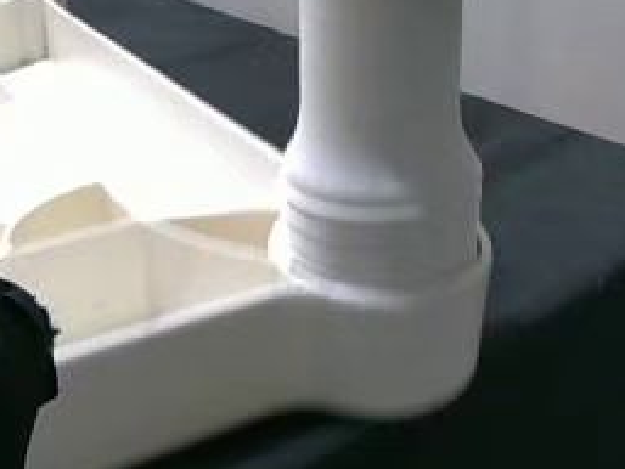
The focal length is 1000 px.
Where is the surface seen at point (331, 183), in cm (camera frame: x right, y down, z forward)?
(0.4, -1.2, 23.4)

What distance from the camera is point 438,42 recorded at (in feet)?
0.711

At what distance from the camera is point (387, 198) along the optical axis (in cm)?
23.2

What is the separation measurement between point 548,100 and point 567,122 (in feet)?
0.048

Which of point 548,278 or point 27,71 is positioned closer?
point 548,278

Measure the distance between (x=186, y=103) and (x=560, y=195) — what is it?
5.66 inches

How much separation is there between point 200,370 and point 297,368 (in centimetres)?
2.7

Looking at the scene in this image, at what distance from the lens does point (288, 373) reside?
0.818ft

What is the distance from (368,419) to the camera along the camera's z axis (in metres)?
0.256

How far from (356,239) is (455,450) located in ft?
0.248

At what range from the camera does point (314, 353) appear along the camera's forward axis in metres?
0.248

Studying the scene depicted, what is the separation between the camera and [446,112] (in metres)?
0.230

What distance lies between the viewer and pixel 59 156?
0.384 meters

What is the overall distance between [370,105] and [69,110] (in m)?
0.240

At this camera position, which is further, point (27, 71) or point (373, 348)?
point (27, 71)

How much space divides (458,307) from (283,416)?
5.3 centimetres

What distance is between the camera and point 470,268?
0.251 meters

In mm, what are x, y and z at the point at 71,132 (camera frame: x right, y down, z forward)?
(-100, -42, 405)

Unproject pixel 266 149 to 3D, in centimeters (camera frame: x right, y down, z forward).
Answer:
(-1.5, -2.7, 31.1)

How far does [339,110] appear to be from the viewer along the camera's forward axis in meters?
0.225
